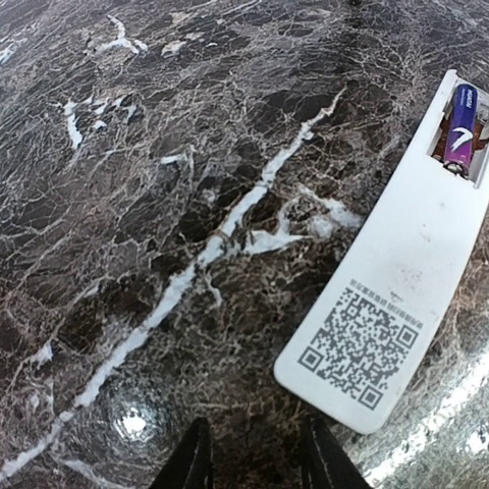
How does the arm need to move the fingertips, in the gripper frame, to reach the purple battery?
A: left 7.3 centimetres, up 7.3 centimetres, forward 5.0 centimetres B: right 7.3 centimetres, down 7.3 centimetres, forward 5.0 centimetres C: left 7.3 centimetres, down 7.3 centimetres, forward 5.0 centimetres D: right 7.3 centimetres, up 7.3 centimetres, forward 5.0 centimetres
D: right 7.3 centimetres, up 7.3 centimetres, forward 5.0 centimetres
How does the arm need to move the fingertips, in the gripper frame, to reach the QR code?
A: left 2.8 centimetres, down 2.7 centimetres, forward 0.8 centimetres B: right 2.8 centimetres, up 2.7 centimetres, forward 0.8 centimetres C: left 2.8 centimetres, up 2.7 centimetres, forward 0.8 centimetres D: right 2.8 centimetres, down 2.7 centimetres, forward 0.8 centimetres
B: right 2.8 centimetres, up 2.7 centimetres, forward 0.8 centimetres
